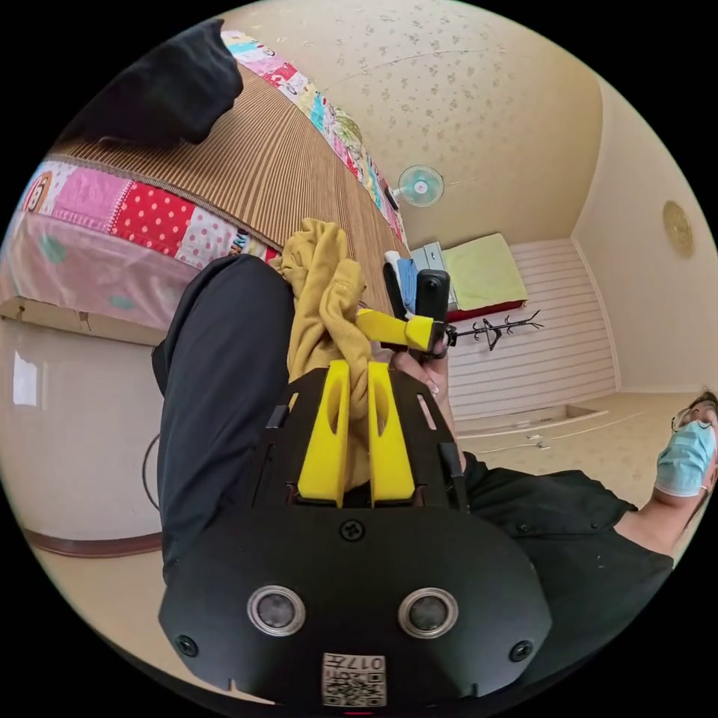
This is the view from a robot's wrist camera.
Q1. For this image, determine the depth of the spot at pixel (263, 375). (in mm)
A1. 233 millimeters

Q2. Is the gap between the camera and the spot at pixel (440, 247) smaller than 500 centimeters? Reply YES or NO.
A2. YES

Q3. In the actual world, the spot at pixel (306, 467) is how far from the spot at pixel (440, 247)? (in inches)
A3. 125.1 inches

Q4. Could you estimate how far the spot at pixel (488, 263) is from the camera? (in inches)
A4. 91.5 inches

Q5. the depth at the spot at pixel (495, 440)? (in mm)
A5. 1543 millimeters

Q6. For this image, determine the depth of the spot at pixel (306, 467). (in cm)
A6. 6.7 centimeters

